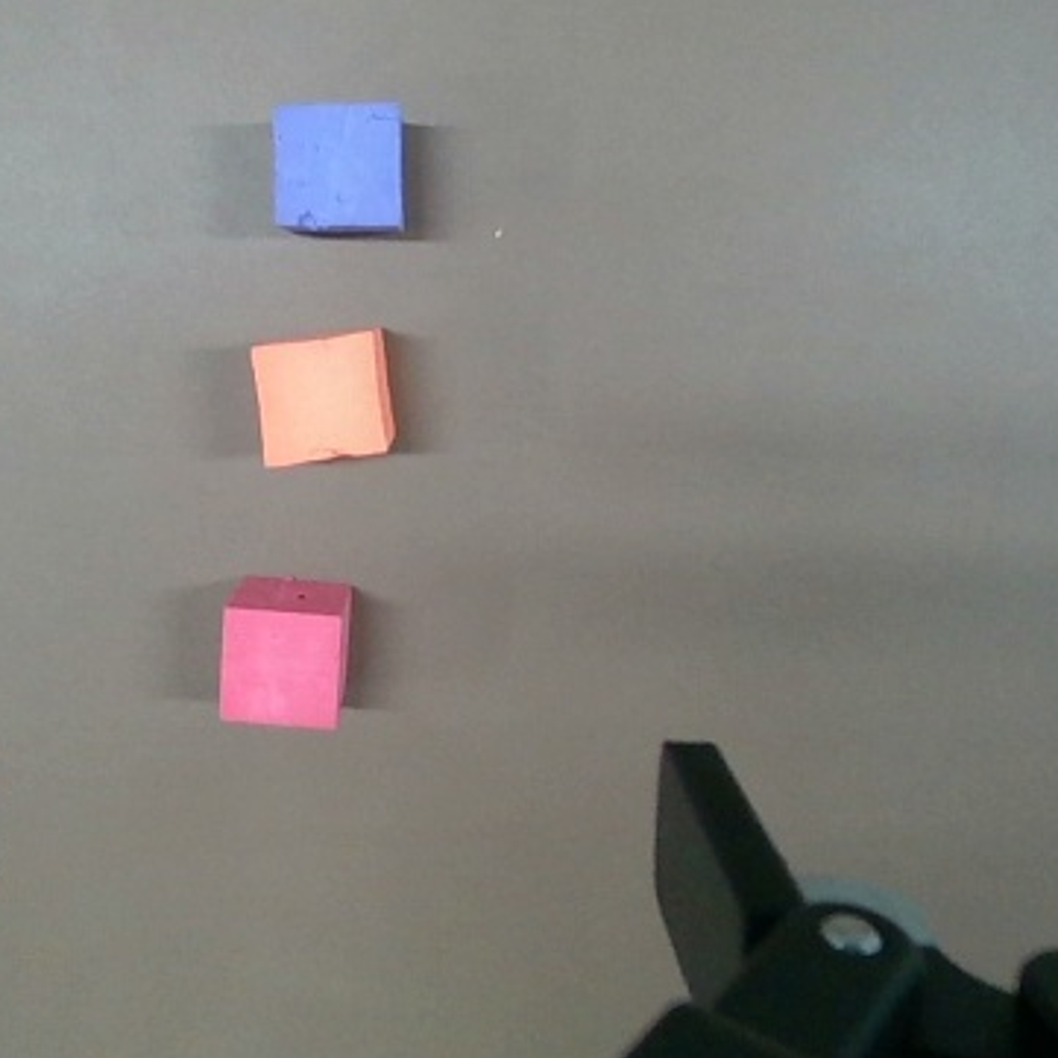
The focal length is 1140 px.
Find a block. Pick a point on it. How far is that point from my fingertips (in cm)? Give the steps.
Where the fingertips would meet: pixel (324, 805), depth ≈ 16.4 cm
Block: pixel (323, 405), depth ≈ 55.6 cm
Ahead = object depth - fingertip depth = 55.6 - 16.4 = 39.2 cm
Right of the fingertips ≈ -2.5 cm
Down from the fingertips ≈ -4.8 cm
Total distance = √(ahead² + right² + down²) = √(39.2² + (-2.5)² + (-4.8)²) = 39.6 cm
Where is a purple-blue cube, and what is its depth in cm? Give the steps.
Location: (338, 150)
Edges: (336, 102), (340, 231)
Span in the image = √((340 - 336)² + (231 - 102)²) = 129 px
Real span ≈ 6.2 cm
Depth = focal length · real span / span in the image = 1140 · 6.2 / 129 = 54.8 cm
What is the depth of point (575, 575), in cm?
61.8
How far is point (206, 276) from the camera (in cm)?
61.0
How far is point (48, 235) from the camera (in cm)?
61.1
